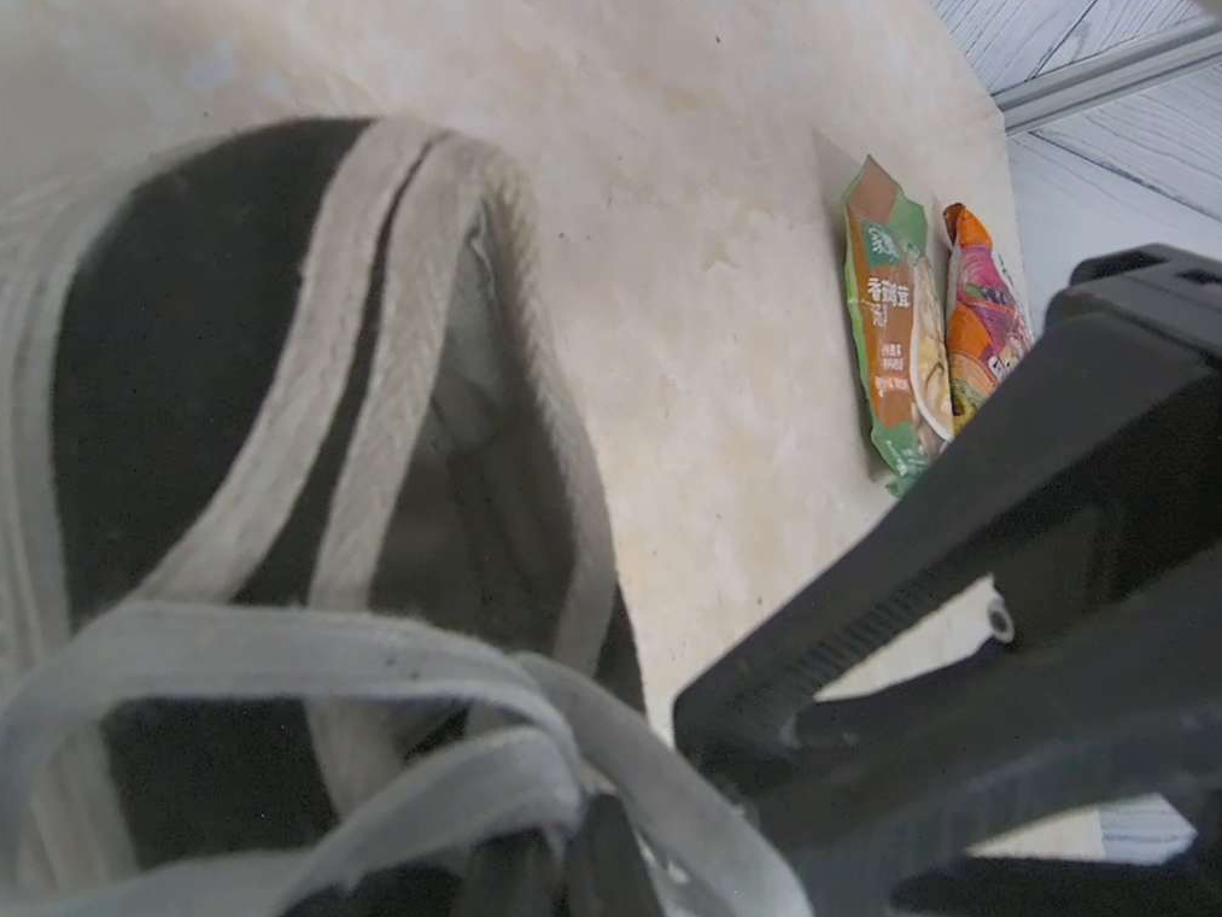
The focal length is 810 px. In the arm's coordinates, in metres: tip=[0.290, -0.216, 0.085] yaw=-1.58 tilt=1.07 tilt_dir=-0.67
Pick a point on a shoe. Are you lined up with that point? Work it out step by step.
Shoe: pixel (257, 473)
Where the gripper would land if it went straight down: (533, 812)
Gap right in the picture ≈ -0.039 m
Gap up in the picture ≈ 0.033 m
Picture right, in the arm's axes = (cos(yaw), sin(yaw)) = (cos(-1.58), sin(-1.58)) = (-0.009, -1.000)
Picture up, in the arm's axes = (-sin(yaw), cos(yaw)) = (1.000, -0.009)
Move = gap right × picture right + gap up × picture up = -0.039 × (-0.009, -1.000) + 0.033 × (1.000, -0.009) = (0.033, 0.039) m
Goal = tip + move = (0.290, -0.216) + (0.033, 0.039) = (0.323, -0.177) m
Distance to move = √(0.033² + 0.039²) = 0.051 m
Lined up (within 0.02 m)? 0.051 ≥ 0.02, so no
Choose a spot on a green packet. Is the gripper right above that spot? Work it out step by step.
Green packet: pixel (884, 267)
Where the gripper would land if it went straight down: (533, 812)
Gap right in the picture ≈ 0.301 m
Gap up in the picture ≈ 0.172 m
Picture right, in the arm's axes = (cos(yaw), sin(yaw)) = (cos(-1.58), sin(-1.58)) = (-0.009, -1.000)
Picture up, in the arm's axes = (-sin(yaw), cos(yaw)) = (1.000, -0.009)
Move = gap right × picture right + gap up × picture up = 0.301 × (-0.009, -1.000) + 0.172 × (1.000, -0.009) = (0.169, -0.303) m
Goal = tip + move = (0.290, -0.216) + (0.169, -0.303) = (0.459, -0.519) m
Distance to move = √(0.169² + (-0.303)²) = 0.347 m
Lined up (within 0.02 m)? 0.347 ≥ 0.02, so no
